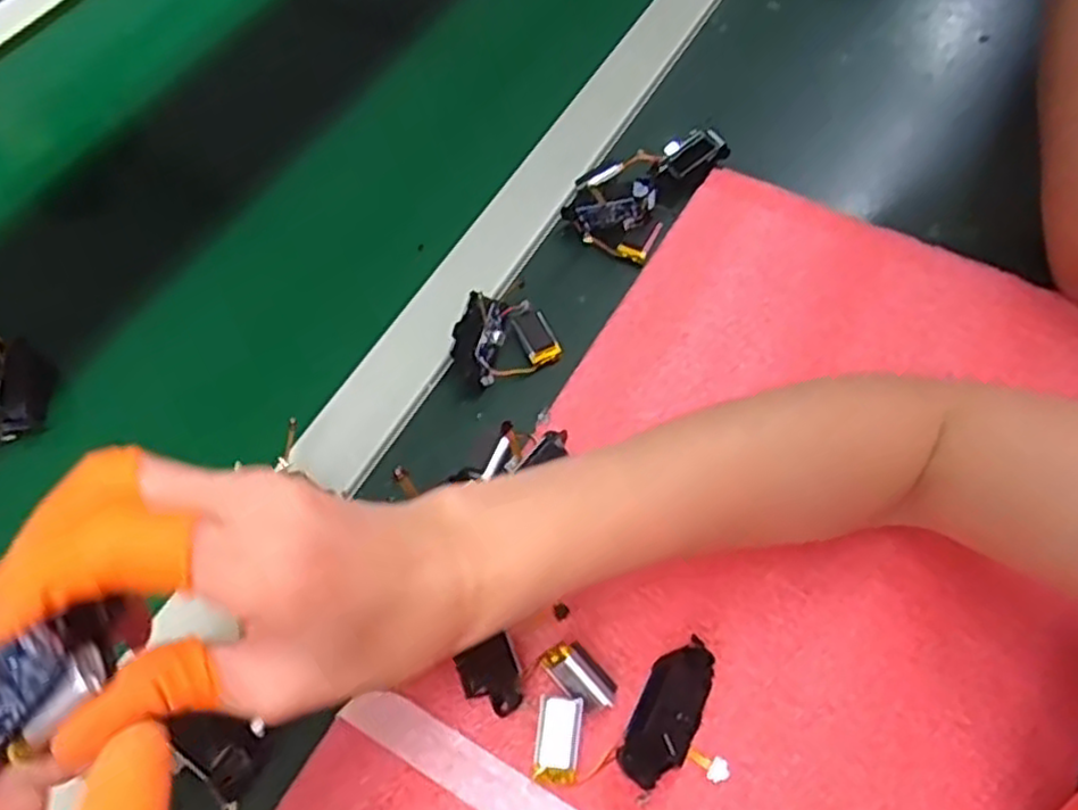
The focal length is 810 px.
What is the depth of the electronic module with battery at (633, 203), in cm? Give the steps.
Endpoints: (709, 127), (610, 255)
Physical size ≈ 9.5 cm
Apparent size = sqrt((709 - 610)^2 + (255 - 127)^2) = 162 px
Distance = focal length * physical size / apparent size = 810 * 9.5 / 162 = 47.5 cm
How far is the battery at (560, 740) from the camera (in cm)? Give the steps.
Endpoints: (563, 696), (553, 784)
Physical size ≈ 3.4 cm
Apparent size = sqrt((563 - 553)^2 + (784 - 696)^2) = 89 px
Distance = focal length * physical size / apparent size = 810 * 3.4 / 89 = 30.9 cm
